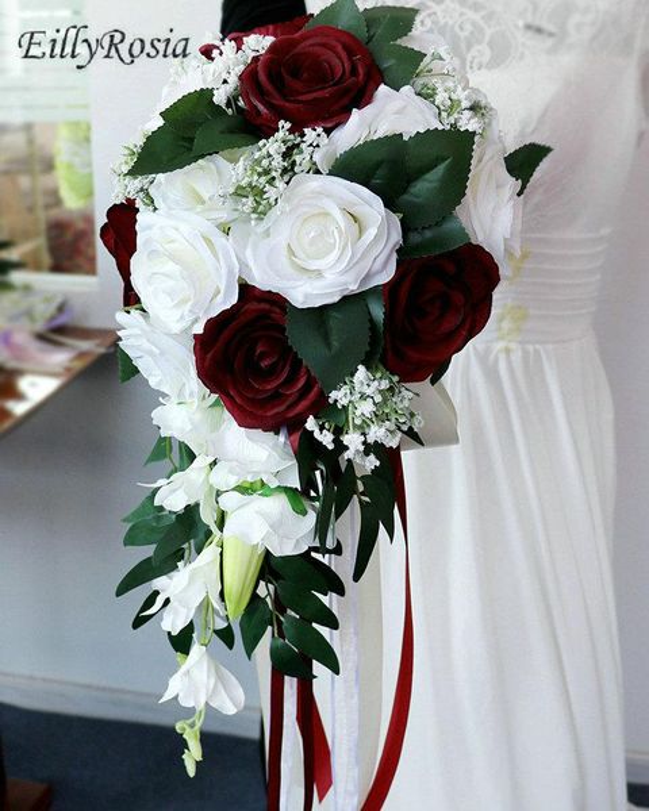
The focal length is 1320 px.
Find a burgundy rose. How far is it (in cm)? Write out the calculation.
Location: (257, 364)
Endpoints: (227, 310), (290, 426)
Apparent size = √((290 − 227)² + (426 − 310)²) = 132 px
Real size ≈ 7.7 cm
Distance from the camera = focal length × real size ÷ apparent size = 1320 × 7.7 ÷ 132 = 77.0 cm
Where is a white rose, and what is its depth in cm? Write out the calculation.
Location: (321, 242)
Endpoints: (239, 257), (400, 227)
Apparent size = √((400 − 239)² + (257 − 227)²) = 164 px
Real size ≈ 9.3 cm
Distance from the camera = focal length × real size ÷ apparent size = 1320 × 9.3 ÷ 164 = 74.9 cm
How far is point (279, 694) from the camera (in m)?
0.929
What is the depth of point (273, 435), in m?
0.796
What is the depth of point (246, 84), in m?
0.771
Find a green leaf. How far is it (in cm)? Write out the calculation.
Location: (330, 338)
Endpoints: (322, 387), (337, 302)
Apparent size = √((337 − 322)² + (387 − 302)²) = 86 px
Real size ≈ 5.0 cm
Distance from the camera = focal length × real size ÷ apparent size = 1320 × 5.0 ÷ 86 = 76.7 cm
